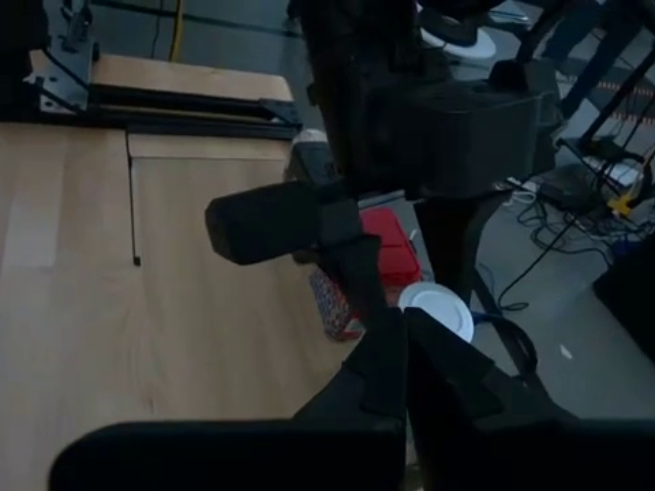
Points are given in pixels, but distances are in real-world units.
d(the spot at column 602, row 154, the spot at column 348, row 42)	2.695m.
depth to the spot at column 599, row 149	2.413m.
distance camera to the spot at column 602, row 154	2.372m.
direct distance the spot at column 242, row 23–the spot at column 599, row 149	2.161m.
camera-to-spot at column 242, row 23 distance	2.562m.
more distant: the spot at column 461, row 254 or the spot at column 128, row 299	The spot at column 128, row 299.
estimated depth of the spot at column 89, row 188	0.549m.
